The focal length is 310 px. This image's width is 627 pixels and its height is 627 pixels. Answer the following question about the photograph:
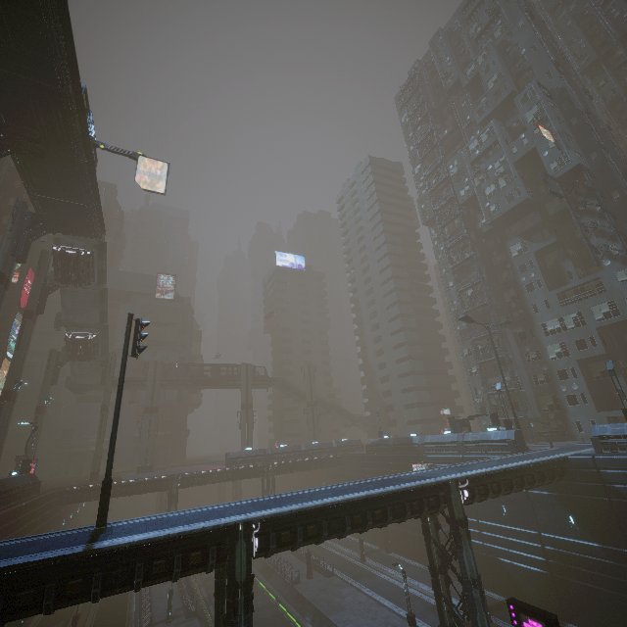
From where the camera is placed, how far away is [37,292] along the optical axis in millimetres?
36781

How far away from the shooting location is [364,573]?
119ft

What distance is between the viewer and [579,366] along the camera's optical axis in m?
37.2

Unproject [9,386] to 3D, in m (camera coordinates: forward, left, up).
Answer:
(32.53, 31.57, -7.57)

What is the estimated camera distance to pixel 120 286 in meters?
73.8

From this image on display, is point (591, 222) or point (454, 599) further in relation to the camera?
point (591, 222)

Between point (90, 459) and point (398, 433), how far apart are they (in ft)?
196

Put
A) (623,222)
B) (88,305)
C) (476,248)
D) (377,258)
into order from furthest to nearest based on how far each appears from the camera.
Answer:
(377,258), (476,248), (88,305), (623,222)

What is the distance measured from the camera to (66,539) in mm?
12539

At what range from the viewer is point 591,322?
36.5 m

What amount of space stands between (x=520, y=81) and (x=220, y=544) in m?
65.9

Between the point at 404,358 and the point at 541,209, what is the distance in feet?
111

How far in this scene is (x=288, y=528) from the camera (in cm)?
1519

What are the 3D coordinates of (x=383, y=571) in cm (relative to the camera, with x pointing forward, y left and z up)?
(3631, -811, -2990)

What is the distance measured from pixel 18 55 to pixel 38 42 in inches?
70.9

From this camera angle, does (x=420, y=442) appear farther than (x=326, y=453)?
No

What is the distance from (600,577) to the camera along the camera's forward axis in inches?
906

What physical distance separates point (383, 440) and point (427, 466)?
963cm

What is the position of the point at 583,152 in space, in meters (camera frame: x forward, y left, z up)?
(38.81, -33.42, 19.95)

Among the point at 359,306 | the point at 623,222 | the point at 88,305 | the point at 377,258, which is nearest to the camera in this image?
the point at 623,222

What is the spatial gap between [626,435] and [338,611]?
2836 cm

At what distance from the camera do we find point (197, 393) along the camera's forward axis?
2899 inches

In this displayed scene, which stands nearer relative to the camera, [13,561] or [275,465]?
[13,561]
